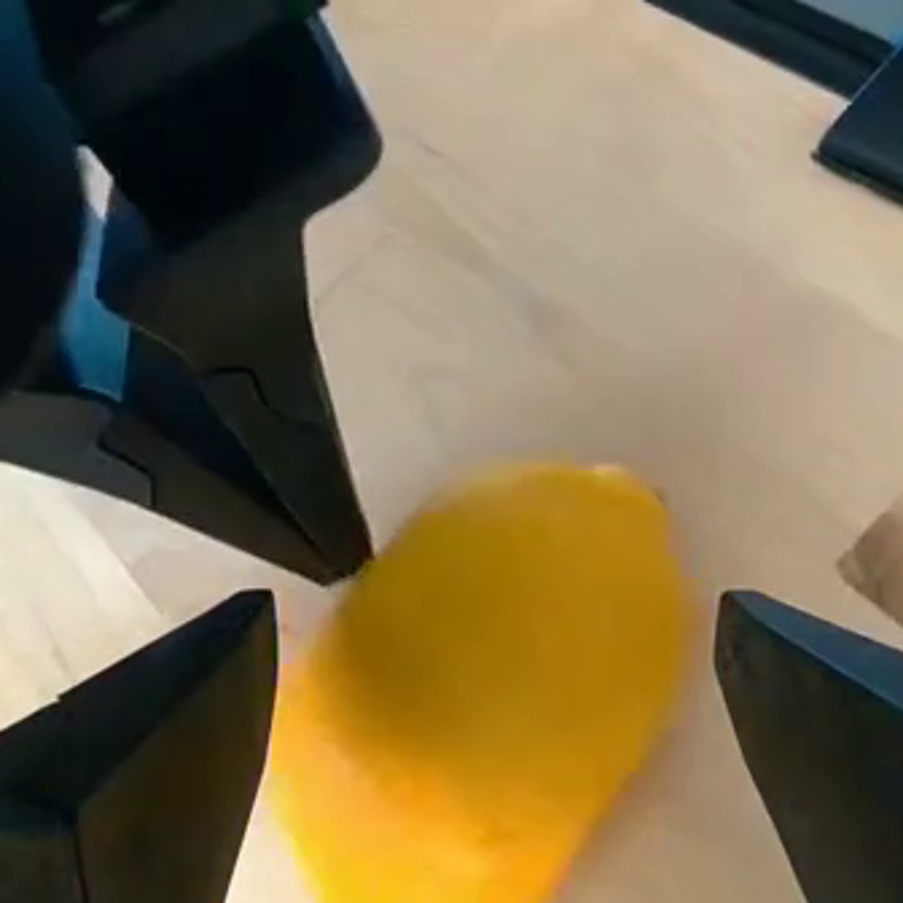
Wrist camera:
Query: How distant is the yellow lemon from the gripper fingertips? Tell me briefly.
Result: 1.4 cm away.
